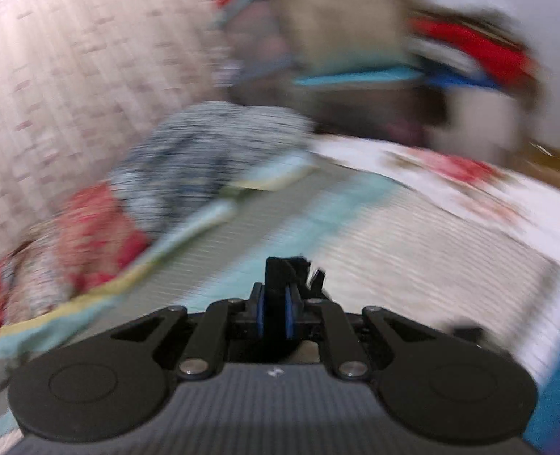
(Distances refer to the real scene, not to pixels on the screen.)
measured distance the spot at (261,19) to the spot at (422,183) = 78 cm.
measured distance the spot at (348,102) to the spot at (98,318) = 77 cm.
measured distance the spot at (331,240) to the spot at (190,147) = 48 cm.
